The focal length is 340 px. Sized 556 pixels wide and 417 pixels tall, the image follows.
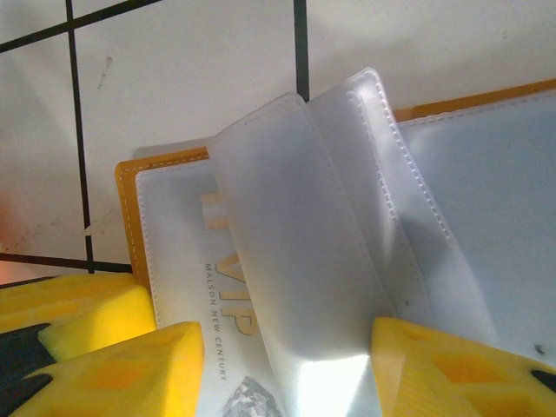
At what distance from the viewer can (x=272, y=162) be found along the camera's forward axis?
0.311 ft

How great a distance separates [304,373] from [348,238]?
1.66 inches

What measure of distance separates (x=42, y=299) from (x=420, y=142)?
12.7 cm

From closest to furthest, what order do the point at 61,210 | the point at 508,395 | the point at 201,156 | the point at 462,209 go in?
1. the point at 508,395
2. the point at 462,209
3. the point at 201,156
4. the point at 61,210

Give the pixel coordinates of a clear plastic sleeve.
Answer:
(286, 216)

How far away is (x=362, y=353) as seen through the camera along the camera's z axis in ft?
0.306

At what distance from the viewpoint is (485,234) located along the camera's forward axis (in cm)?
8.2

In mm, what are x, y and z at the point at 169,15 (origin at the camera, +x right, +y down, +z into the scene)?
(-38, -69, 119)

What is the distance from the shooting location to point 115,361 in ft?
0.234

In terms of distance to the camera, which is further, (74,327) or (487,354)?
(74,327)

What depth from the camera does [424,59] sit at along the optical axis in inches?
3.45

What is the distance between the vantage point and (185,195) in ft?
0.363

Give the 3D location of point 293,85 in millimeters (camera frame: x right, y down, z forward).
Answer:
(5, -38, 103)

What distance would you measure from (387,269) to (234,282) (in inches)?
1.81

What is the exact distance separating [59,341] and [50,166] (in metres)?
0.096

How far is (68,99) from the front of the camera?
0.472 ft

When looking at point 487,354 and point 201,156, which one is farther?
point 201,156

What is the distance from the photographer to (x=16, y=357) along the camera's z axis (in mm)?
82
